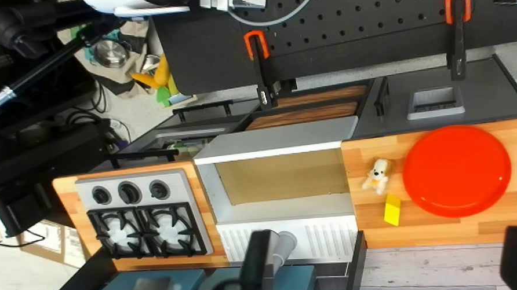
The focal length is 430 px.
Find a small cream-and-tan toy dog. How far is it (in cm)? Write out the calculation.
Location: (377, 178)
Edge pixels: (373, 188), (383, 159)
Size in pixels = √((383 - 373)² + (188 - 159)²) = 31 px
Real size ≈ 5.9 cm
Depth = focal length × real size / size in pixels = 430 × 5.9 / 31 = 81.8 cm
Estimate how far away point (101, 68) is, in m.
1.451
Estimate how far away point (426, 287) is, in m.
0.735
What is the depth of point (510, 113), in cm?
74.6
